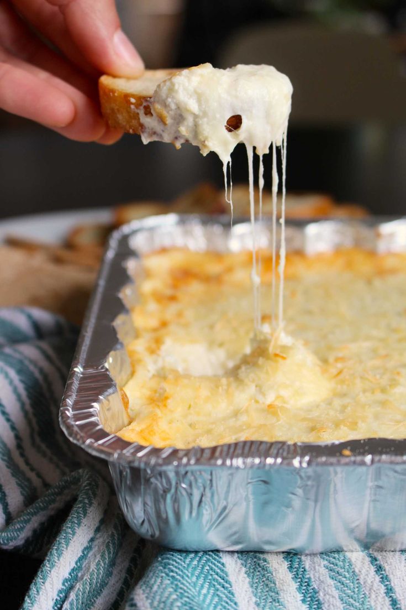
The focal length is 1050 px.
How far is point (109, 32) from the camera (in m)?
0.442
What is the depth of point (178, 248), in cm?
55.9
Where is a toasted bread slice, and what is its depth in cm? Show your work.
Location: (129, 98)
Edge pixels: (105, 118), (174, 69)
Span in the image = √((174 - 105)² + (118 - 69)²) = 85 px
True span ≈ 3.4 cm
Distance = focal length · true span / span in the image = 1050 · 3.4 / 85 = 42.0 cm
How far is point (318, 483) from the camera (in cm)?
35.6
